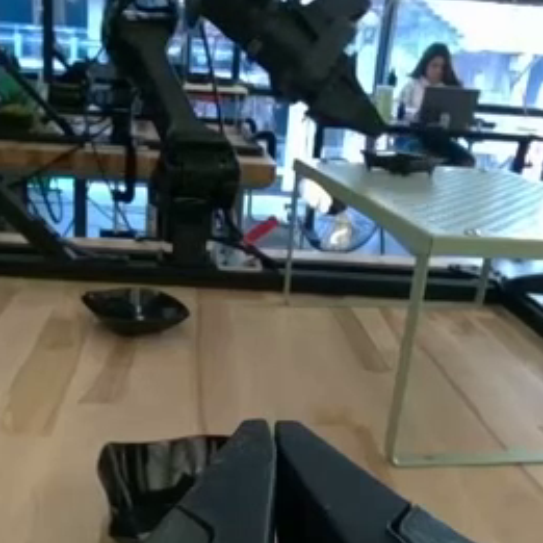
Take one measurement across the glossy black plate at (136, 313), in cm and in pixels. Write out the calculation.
True size ≈ 8.6 cm
Edge pixels: (95, 314), (186, 309)
Size in pixels = √((186 - 95)² + (314 - 309)²) = 91 px
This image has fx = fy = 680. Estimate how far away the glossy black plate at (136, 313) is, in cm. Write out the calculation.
Depth = focal length × true size / size in pixels = 680 × 8.6 / 91 = 64.3 cm
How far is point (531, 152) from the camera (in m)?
4.136
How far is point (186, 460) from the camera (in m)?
0.379
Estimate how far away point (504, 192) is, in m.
0.551
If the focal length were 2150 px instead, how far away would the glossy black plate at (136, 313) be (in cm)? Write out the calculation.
Depth = focal length × true size / size in pixels = 2150 × 8.6 / 91 = 203.2 cm
